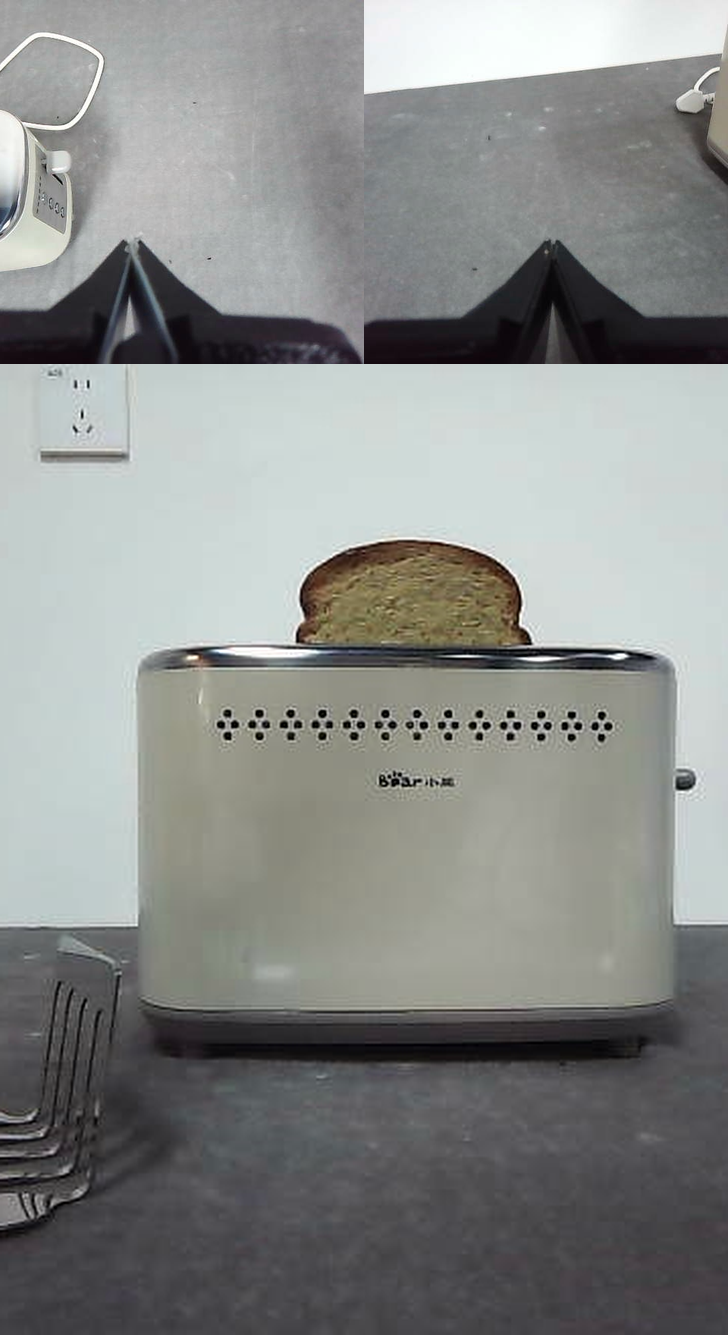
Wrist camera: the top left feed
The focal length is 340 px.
Distance from the claw tips to the pale lever seen at 57,161 is estimated at 27.3 cm.
From the fingertips, the distance to the toaster seen at 2,221 comes to 23.1 cm.
